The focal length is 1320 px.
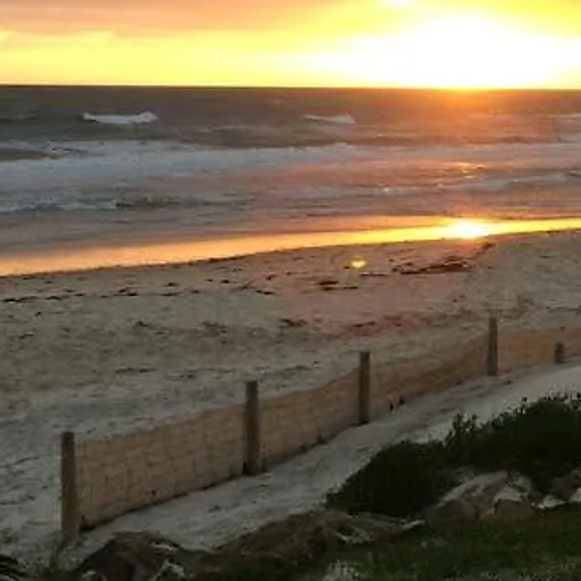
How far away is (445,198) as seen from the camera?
1658 inches

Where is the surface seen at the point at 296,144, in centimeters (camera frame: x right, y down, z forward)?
(33, -780, 7083)

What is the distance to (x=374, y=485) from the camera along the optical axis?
1015 cm

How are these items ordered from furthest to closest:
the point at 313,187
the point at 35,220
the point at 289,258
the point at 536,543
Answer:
the point at 313,187
the point at 35,220
the point at 289,258
the point at 536,543

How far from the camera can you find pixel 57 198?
40.7m

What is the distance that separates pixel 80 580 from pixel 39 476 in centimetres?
497

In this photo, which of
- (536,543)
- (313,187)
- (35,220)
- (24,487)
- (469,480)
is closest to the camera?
(536,543)

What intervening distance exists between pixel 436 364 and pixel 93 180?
34.0m

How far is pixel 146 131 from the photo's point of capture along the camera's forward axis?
248ft

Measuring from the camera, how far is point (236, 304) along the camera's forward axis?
2202 centimetres

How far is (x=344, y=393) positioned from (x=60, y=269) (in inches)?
562

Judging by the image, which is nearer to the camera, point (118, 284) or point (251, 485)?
point (251, 485)

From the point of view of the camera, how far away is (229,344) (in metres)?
19.1

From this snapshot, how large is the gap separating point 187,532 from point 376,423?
350cm

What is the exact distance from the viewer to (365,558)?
715 centimetres

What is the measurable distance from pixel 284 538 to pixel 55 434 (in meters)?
6.11

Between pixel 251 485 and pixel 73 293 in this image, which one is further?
pixel 73 293

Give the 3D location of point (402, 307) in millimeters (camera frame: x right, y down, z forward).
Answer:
(1850, 288, 21993)

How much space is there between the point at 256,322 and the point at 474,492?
1134 cm

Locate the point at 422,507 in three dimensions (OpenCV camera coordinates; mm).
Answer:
(983, 1605, 9965)

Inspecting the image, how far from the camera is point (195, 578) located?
283 inches

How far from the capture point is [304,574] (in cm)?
702

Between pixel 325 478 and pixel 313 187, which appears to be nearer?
pixel 325 478
